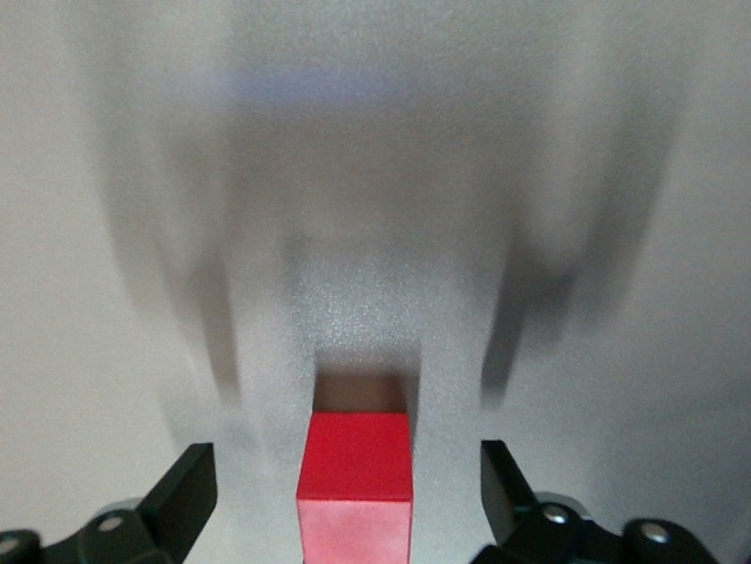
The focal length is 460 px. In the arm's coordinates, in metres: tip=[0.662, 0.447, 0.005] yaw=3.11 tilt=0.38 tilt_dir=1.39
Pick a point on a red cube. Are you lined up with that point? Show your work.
Red cube: at (356, 475)
Spot straight below the gripper: (348, 449)
Offset right in the image ≈ 0.005 m
Offset up in the image ≈ 0.011 m (measured parallel to the ground, though from here the point appears below the landing spot)
Image right, in the arm's axes = (cos(yaw), sin(yaw)) = (cos(3.11), sin(3.11)) = (-1.000, 0.032)
Image up, in the arm's axes = (-sin(yaw), cos(yaw)) = (-0.032, -1.000)
Move = offset right × image right + offset up × image up = 0.005 × (-1.000, 0.032) + 0.011 × (-0.032, -1.000) = (-0.005, -0.011) m
Target = tip + move = (0.662, 0.447) + (-0.005, -0.011) = (0.657, 0.436) m
Length of the move = √((-0.005)² + (-0.011)²) = 0.012 m
Lined up (within 0.02 m)? 0.012 < 0.02, so yes
